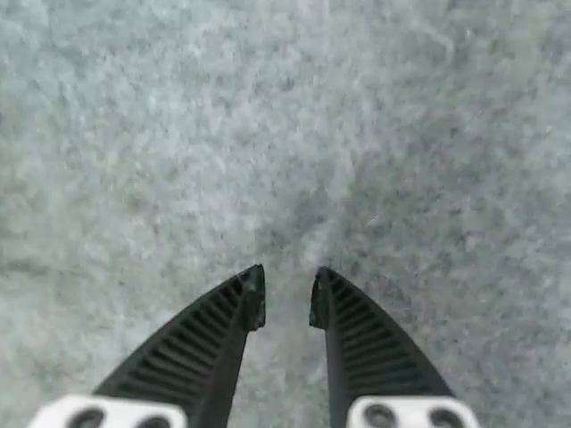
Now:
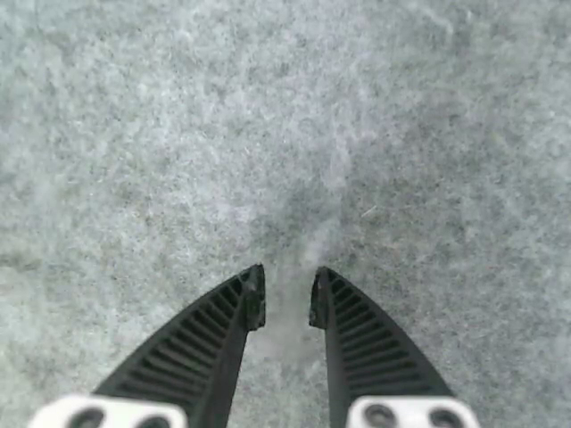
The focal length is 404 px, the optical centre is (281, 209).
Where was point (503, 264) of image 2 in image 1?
[503, 273]
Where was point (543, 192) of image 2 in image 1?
[542, 203]
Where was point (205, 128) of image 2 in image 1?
[213, 140]
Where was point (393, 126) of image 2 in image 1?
[395, 138]
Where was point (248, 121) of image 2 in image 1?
[254, 133]
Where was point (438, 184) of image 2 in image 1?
[439, 195]
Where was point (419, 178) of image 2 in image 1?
[421, 189]
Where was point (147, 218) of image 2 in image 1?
[155, 225]
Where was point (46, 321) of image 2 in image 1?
[55, 325]
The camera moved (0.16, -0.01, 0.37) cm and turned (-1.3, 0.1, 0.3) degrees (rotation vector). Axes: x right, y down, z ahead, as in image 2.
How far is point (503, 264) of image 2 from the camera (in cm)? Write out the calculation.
Match in image 1: (503, 273)
Lens distortion: small
Corrected for the turn = (503, 273) rotated by (1.3, -0.1, -0.3) degrees = (502, 262)
Shift in y = 262 − 264 = -2 px, too small to triangulate
Depth by eye ≈ 13.0 cm
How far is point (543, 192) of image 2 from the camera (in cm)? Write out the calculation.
Match in image 1: (542, 203)
Lens distortion: small
Corrected for the turn = (542, 203) rotated by (1.3, -0.1, -0.3) degrees = (541, 192)
Shift in x = 541 − 543 = -2 px, too small to triangulate
Depth by eye ≈ 12.9 cm
